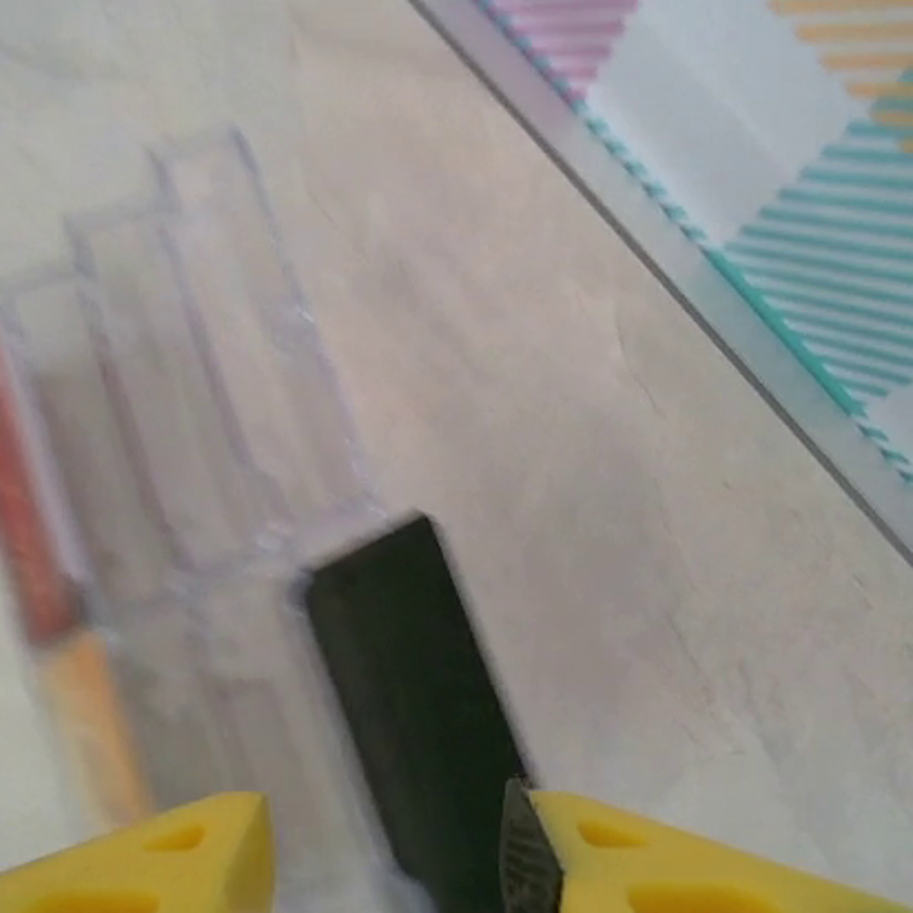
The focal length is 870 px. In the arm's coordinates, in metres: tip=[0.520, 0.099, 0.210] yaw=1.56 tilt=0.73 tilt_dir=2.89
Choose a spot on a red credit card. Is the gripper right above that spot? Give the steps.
Red credit card: at (14, 486)
Spot straight below the gripper: (265, 766)
Offset right in the picture ≈ -0.077 m
Offset up in the picture ≈ 0.082 m
Picture right, in the arm's axes = (cos(yaw), sin(yaw)) = (cos(1.56), sin(1.56)) = (0.011, 1.000)
Picture up, in the arm's axes = (-sin(yaw), cos(yaw)) = (-1.000, 0.011)
Move = offset right × picture right + offset up × picture up = -0.077 × (0.011, 1.000) + 0.082 × (-1.000, 0.011) = (-0.083, -0.076) m
Target = tip + move = (0.520, 0.099) + (-0.083, -0.076) = (0.437, 0.023) m
Distance to move = √((-0.083)² + (-0.076)²) = 0.113 m
Lined up (within 0.02 m)? 0.113 ≥ 0.02, so no
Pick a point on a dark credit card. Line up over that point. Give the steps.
Dark credit card: at (415, 719)
Spot straight below the gripper: (265, 766)
Offset right in the picture ≈ 0.027 m
Offset up in the picture ≈ 0.014 m
Picture right, in the arm's axes = (cos(yaw), sin(yaw)) = (cos(1.56), sin(1.56)) = (0.011, 1.000)
Picture up, in the arm's axes = (-sin(yaw), cos(yaw)) = (-1.000, 0.011)
Move = offset right × picture right + offset up × picture up = 0.027 × (0.011, 1.000) + 0.014 × (-1.000, 0.011) = (-0.014, 0.027) m
Target = tip + move = (0.520, 0.099) + (-0.014, 0.027) = (0.506, 0.126) m
Distance to move = √((-0.014)² + 0.027²) = 0.030 m
Lined up already (within 0.02 m)? 0.030 ≥ 0.02, so no
